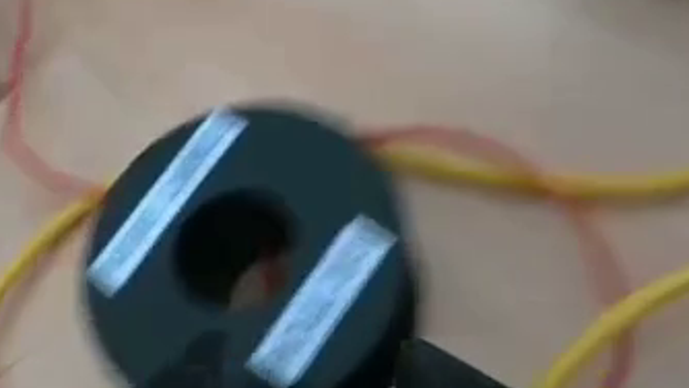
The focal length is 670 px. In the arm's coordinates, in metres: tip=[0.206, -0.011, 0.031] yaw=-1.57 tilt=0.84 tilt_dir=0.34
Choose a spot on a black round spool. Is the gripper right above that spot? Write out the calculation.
Black round spool: pixel (289, 197)
Where the gripper would land: (325, 367)
Gap right in the image: about -0.006 m
Gap up in the image: about 0.035 m
Image right, in the arm's axes = (cos(yaw), sin(yaw)) = (cos(-1.57), sin(-1.57)) = (0.001, -1.000)
Image up, in the arm's axes = (-sin(yaw), cos(yaw)) = (1.000, 0.001)
Move = gap right * image right + gap up * image up = -0.006 * (0.001, -1.000) + 0.035 * (1.000, 0.001) = (0.035, 0.006) m
Goal = tip + move = (0.206, -0.011) + (0.035, 0.006) = (0.241, -0.005) m
Distance to move = sqrt(0.035^2 + 0.006^2) = 0.036 m
Lined up (within 0.02 m)? 0.036 >= 0.02, so no
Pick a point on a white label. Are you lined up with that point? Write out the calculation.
White label: pixel (120, 256)
Where the gripper would land: (325, 367)
Gap right in the image: about -0.042 m
Gap up in the image: about 0.026 m
Image right, in the arm's axes = (cos(yaw), sin(yaw)) = (cos(-1.57), sin(-1.57)) = (0.001, -1.000)
Image up, in the arm's axes = (-sin(yaw), cos(yaw)) = (1.000, 0.001)
Move = gap right * image right + gap up * image up = -0.042 * (0.001, -1.000) + 0.026 * (1.000, 0.001) = (0.026, 0.042) m
Goal = tip + move = (0.206, -0.011) + (0.026, 0.042) = (0.232, 0.031) m
Distance to move = sqrt(0.026^2 + 0.042^2) = 0.049 m
Lined up (within 0.02 m)? 0.049 >= 0.02, so no
